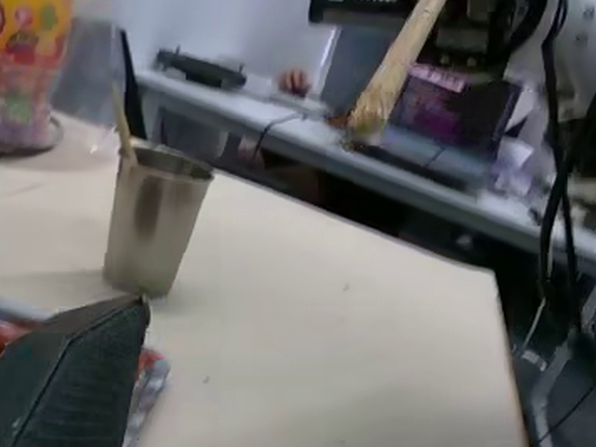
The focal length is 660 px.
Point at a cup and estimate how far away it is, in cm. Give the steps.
Position in the image: (161, 191)
Endpoints: (112, 207), (190, 236)
Span in pixels = √((190 − 112)² + (236 − 207)²) = 83 px
True span ≈ 5.4 cm
Distance from the camera = focal length × true span / span in pixels = 660 × 5.4 / 83 = 42.9 cm
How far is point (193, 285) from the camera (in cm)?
47.1
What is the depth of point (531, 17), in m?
0.266
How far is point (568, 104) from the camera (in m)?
0.344
